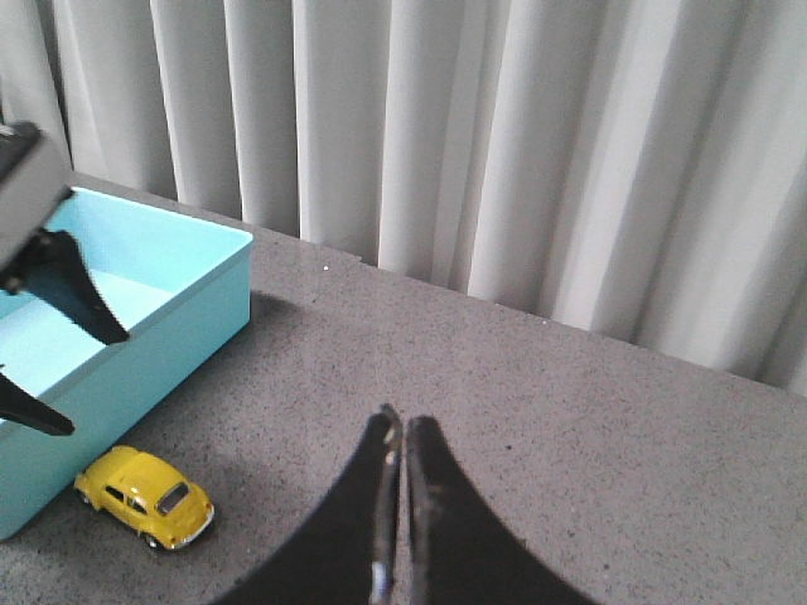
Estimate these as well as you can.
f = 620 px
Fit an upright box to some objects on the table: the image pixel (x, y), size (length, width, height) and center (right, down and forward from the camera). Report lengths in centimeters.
1. yellow toy car: [169, 511], [9.9, 4.1, 3.7], [-18.8, 14.3, 45.7] cm

